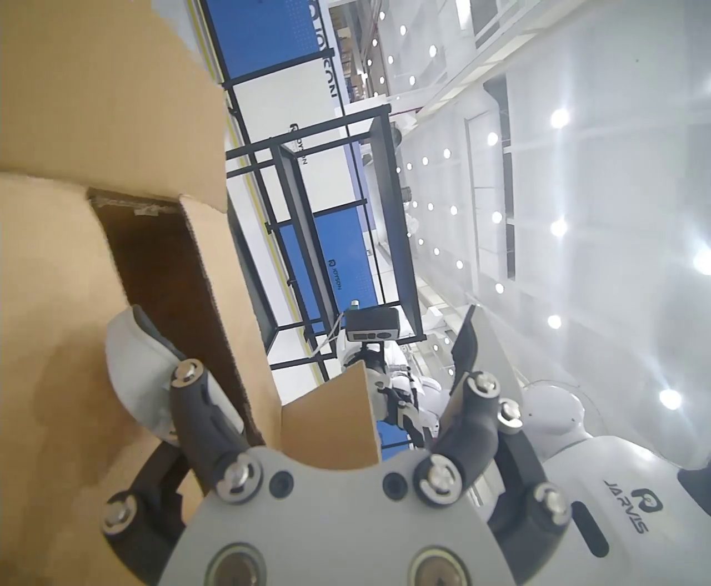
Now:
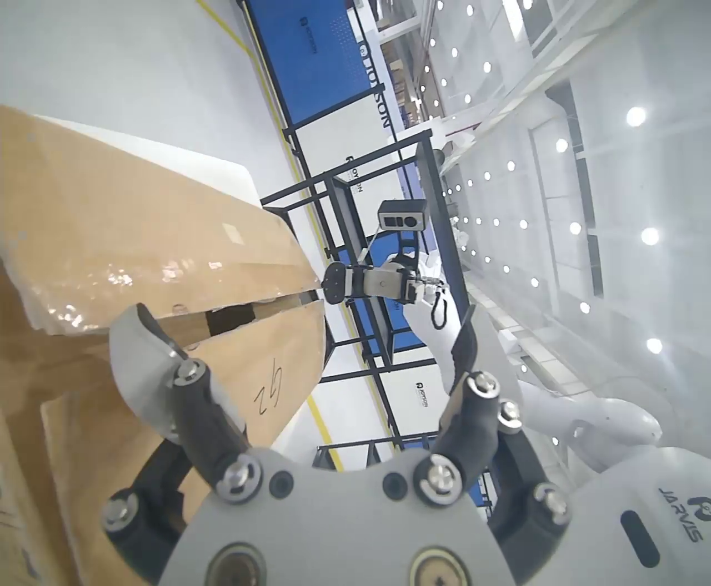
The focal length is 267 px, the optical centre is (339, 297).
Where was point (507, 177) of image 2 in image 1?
[442, 164]
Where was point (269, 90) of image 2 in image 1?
[202, 36]
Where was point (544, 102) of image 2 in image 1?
[481, 95]
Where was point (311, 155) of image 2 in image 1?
[249, 118]
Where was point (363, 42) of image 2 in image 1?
[312, 1]
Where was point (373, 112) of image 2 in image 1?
[320, 78]
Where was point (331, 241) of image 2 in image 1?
[272, 215]
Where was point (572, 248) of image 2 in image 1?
[492, 235]
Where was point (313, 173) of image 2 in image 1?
[253, 138]
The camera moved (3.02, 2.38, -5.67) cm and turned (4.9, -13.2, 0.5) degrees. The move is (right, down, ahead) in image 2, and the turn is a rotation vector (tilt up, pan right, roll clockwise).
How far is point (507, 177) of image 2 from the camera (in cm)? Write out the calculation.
Same point in image 1: (442, 164)
Lens distortion: small
Without the rotation = (442, 164) rotated by (-4.9, 13.2, -0.5) degrees = (514, 176)
Shift in x = 514 - 507 = 7 px, too small to triangulate
Depth by eye: about 479.7 cm
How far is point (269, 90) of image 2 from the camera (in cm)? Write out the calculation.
Same point in image 1: (202, 36)
Lens distortion: too large to triangulate
Depth by eye: about 262.0 cm
